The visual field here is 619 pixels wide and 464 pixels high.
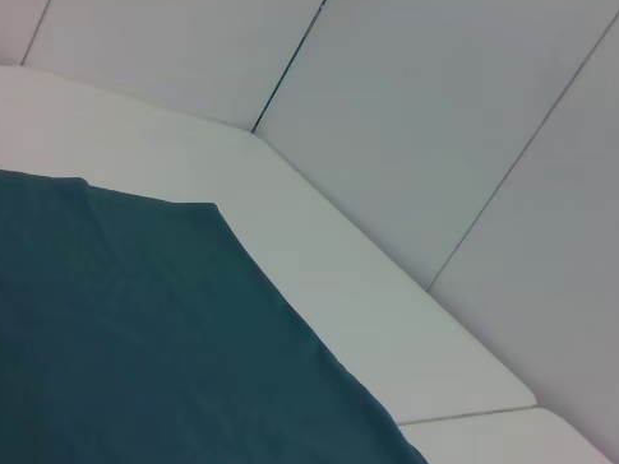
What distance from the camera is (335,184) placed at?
1.065 m

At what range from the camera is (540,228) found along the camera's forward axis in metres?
0.871

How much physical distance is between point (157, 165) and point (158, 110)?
19.3cm

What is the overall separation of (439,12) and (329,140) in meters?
0.224

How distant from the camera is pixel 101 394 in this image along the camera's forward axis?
0.466 metres

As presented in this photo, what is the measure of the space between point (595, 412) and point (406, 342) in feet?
0.698

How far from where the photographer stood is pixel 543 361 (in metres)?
0.857

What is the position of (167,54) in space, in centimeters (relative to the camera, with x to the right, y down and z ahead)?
(-18.3, -23.0, 99.7)

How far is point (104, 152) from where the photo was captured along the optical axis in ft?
2.619

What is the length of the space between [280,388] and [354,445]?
2.62 inches

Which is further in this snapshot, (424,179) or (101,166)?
(424,179)

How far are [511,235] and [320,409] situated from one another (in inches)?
15.99

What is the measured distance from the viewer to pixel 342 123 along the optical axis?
3.494 ft

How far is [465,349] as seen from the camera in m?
0.851

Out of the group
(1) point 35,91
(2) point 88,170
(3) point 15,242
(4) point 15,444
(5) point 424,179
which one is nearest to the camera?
(4) point 15,444

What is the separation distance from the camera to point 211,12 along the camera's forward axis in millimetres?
1002

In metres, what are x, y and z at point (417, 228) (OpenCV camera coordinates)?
(0.135, -0.004, 0.974)

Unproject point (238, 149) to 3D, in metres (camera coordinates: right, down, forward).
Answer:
(-0.097, -0.112, 1.049)

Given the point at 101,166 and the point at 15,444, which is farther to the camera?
the point at 101,166

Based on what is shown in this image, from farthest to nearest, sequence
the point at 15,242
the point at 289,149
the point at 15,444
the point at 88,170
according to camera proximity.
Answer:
the point at 289,149 > the point at 88,170 > the point at 15,242 > the point at 15,444

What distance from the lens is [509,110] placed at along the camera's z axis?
90.7cm

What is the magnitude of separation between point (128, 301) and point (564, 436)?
46.8 centimetres
